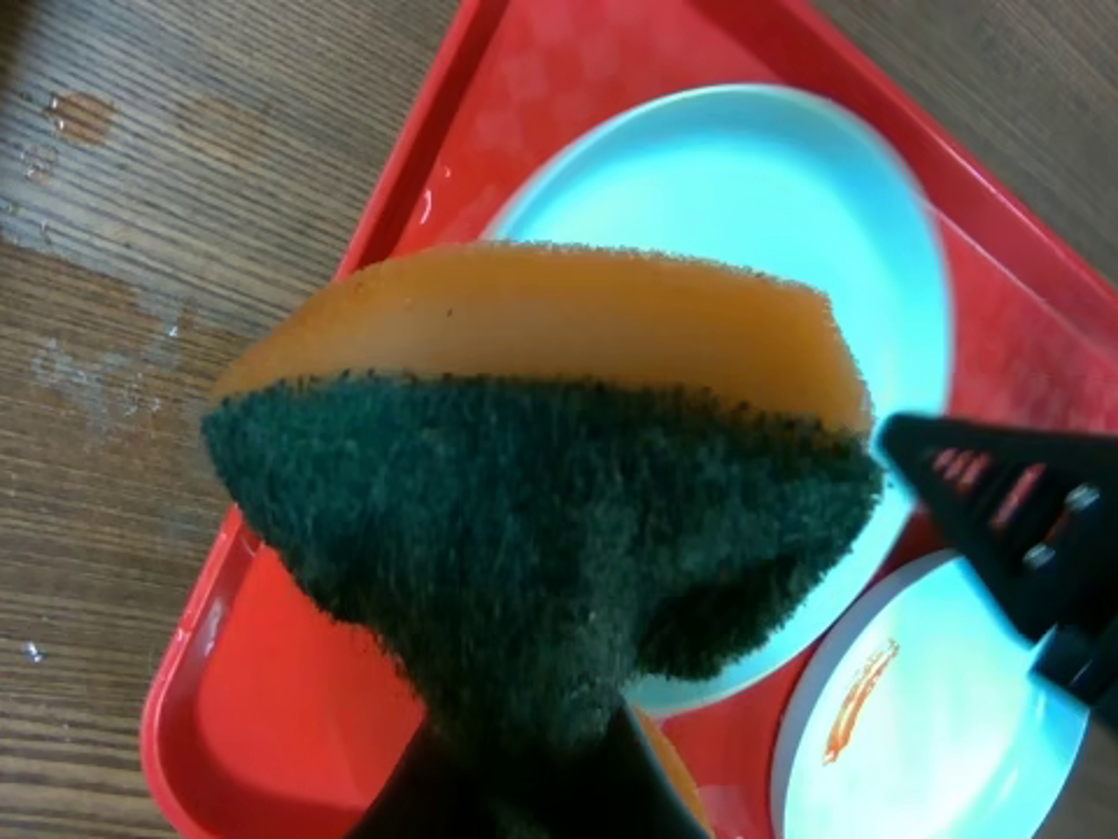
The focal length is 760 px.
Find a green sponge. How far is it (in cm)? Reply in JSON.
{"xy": [571, 534], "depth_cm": 6.2}
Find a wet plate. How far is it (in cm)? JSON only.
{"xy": [744, 175], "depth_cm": 23.9}
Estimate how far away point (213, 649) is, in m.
0.209
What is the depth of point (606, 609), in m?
0.064
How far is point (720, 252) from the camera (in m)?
0.242
